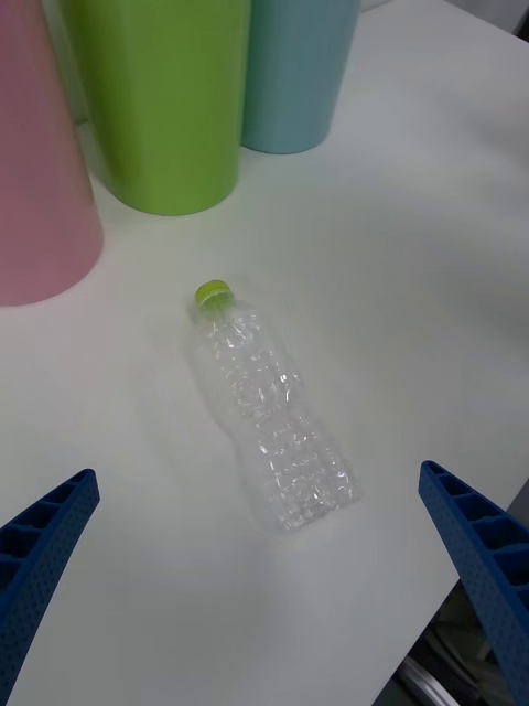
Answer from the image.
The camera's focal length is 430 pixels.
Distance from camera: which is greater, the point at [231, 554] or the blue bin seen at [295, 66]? the blue bin seen at [295, 66]
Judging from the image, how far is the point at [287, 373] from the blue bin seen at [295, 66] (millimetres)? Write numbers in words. two hundred ninety-nine millimetres
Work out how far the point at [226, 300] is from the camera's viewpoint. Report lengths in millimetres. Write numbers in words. three hundred sixty millimetres
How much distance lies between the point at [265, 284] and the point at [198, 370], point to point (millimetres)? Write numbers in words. one hundred eight millimetres
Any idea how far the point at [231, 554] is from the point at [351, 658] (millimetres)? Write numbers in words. ninety-three millimetres
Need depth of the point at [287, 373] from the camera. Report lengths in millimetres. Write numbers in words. three hundred forty-eight millimetres
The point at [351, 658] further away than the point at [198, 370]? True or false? false
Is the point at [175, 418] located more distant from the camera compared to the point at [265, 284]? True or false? false
